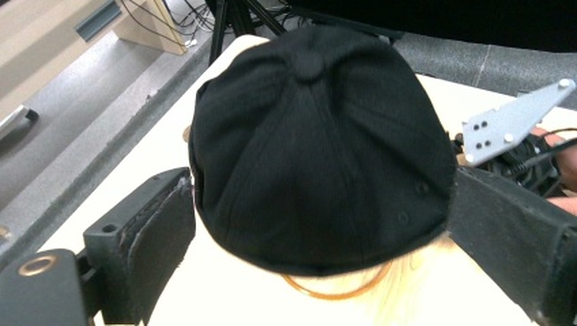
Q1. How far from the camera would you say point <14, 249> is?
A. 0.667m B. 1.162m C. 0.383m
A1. B

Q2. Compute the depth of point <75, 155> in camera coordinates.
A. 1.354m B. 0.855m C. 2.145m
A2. A

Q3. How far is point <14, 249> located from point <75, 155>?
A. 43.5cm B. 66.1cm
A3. A

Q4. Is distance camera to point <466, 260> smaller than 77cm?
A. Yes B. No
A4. A

